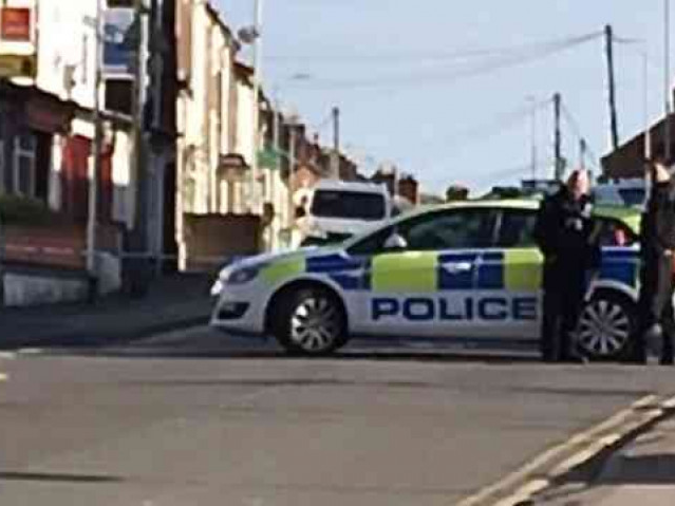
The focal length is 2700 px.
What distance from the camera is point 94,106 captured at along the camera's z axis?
49364 millimetres

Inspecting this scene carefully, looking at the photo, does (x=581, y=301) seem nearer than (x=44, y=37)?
Yes

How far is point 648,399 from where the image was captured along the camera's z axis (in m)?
19.6

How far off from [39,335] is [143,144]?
14.6 meters

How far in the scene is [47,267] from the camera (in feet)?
128

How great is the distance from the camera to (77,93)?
59486 millimetres

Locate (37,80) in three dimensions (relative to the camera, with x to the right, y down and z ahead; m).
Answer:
(-5.85, -3.36, 52.61)

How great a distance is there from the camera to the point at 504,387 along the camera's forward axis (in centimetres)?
2082

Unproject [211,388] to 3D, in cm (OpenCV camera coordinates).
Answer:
(-94, 102, 2028)

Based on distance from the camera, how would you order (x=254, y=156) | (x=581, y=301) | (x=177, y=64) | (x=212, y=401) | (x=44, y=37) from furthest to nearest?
(x=254, y=156) → (x=177, y=64) → (x=44, y=37) → (x=581, y=301) → (x=212, y=401)

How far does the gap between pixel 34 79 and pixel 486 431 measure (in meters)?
31.9

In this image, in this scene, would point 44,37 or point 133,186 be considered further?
point 44,37

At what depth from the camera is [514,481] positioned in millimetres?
14354

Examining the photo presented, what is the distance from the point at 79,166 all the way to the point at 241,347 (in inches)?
1234

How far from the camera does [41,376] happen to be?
2187cm

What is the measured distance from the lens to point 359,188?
5075cm

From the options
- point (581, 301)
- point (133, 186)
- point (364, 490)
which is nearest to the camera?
point (364, 490)

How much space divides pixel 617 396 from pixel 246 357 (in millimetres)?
5652

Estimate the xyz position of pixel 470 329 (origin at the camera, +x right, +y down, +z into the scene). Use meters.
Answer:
(1.19, 0.68, 24.22)

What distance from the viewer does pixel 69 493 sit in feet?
44.2

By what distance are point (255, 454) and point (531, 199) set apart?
1076 centimetres

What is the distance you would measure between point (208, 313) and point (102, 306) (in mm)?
2657

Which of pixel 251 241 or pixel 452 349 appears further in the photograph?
pixel 251 241
